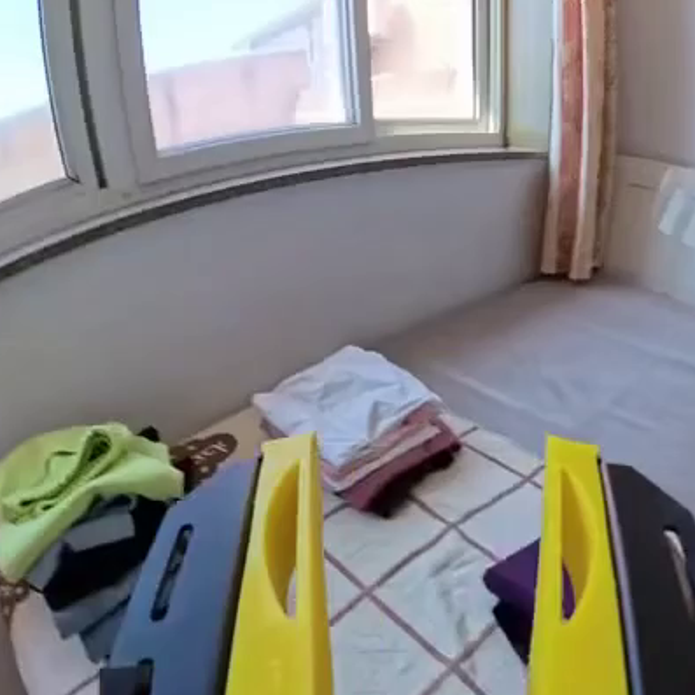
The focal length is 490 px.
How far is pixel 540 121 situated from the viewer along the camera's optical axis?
1.921 metres

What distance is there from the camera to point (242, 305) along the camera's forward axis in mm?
1259

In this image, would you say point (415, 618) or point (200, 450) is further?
point (200, 450)

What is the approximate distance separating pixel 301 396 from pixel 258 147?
79.4cm

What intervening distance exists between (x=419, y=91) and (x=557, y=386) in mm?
1274

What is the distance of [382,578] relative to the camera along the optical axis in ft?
2.189

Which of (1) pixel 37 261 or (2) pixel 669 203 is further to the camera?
(2) pixel 669 203

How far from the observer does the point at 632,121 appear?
1.823 m

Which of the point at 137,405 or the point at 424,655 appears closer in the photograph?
the point at 424,655

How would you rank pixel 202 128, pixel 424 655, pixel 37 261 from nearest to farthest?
pixel 424 655 → pixel 37 261 → pixel 202 128

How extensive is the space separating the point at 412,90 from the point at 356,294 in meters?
0.902

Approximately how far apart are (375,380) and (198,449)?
1.469ft

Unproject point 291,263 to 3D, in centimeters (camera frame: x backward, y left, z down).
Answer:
(-131.8, 14.9, -22.2)

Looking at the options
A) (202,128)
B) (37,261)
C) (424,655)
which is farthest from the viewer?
(202,128)

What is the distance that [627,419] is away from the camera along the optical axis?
102.7 centimetres

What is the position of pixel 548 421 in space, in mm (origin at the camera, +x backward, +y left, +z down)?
(-1051, -457, 154)

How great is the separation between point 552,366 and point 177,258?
0.996 meters

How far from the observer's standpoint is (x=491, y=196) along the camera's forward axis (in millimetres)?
1727

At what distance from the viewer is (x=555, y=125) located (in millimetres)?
1767

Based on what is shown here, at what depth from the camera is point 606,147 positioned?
1.808 metres

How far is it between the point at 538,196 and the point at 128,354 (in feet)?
5.276

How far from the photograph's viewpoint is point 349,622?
1.984 feet

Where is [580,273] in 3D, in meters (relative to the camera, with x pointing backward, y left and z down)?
(-1.897, -0.928, -0.344)
